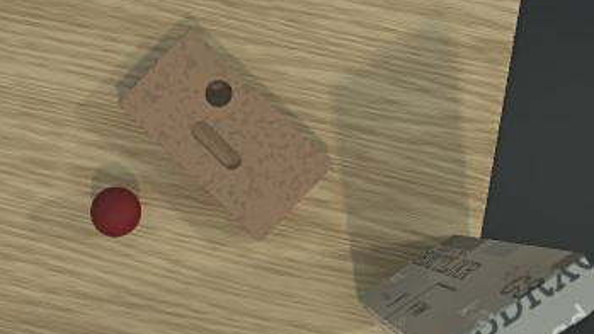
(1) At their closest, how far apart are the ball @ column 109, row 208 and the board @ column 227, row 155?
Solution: 3.0 centimeters
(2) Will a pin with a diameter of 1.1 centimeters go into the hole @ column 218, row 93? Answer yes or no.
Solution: Yes
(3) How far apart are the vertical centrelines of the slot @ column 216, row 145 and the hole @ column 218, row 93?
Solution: 3.0 centimeters
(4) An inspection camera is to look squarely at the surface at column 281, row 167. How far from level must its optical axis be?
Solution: 90°
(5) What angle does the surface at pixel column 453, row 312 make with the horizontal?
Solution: 90°
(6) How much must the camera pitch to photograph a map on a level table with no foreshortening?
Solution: 6°
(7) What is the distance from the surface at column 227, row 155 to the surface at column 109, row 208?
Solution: 7.2 centimeters
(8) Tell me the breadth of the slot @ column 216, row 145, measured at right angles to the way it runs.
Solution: 1.1 centimeters
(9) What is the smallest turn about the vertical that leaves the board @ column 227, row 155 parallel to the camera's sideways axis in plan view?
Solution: 44°
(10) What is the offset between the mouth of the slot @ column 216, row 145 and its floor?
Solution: 0.4 centimeters
